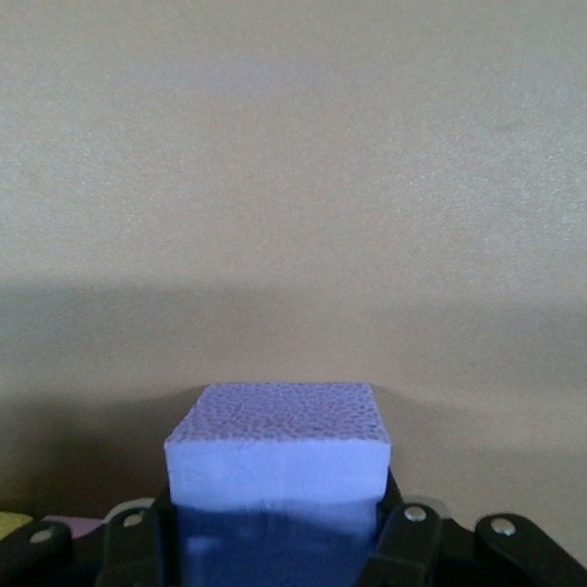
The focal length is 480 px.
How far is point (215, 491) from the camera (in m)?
0.12
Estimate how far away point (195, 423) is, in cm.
12.9
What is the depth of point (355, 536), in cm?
12.2
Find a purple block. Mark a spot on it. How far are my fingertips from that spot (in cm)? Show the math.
Where the fingertips would meet: at (286, 467), depth ~ 16.4 cm
Purple block: at (278, 465), depth ~ 11.7 cm
Forward = object depth - fingertip depth = 11.7 - 16.4 = -4.7 cm
Right of the fingertips ~ 0.1 cm
Down from the fingertips ~ -1.8 cm
Straight-line distance = sqrt(forward**2 + right**2 + down**2) = sqrt((-4.7)**2 + 0.1**2 + (-1.8)**2) = 5.0 cm
